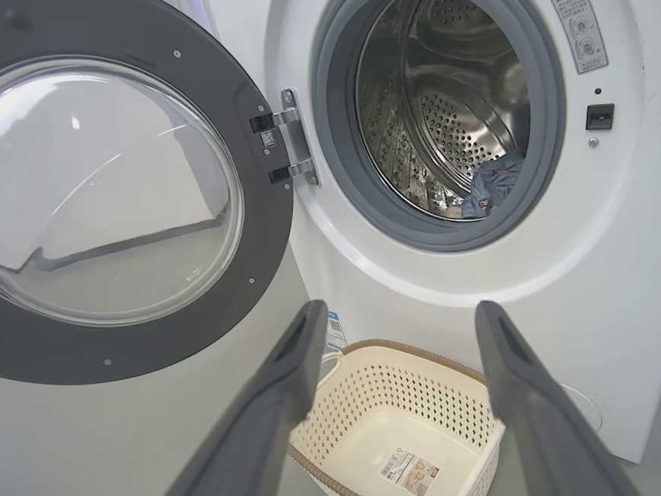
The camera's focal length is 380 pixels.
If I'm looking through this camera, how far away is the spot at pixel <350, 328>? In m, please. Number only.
0.686
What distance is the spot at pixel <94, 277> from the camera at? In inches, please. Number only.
17.6
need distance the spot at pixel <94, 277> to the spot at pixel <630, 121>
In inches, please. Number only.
21.4
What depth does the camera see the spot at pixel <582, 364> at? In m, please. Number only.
0.385
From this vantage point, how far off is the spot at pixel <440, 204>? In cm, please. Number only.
63.6
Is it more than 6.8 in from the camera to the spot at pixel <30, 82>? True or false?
True.
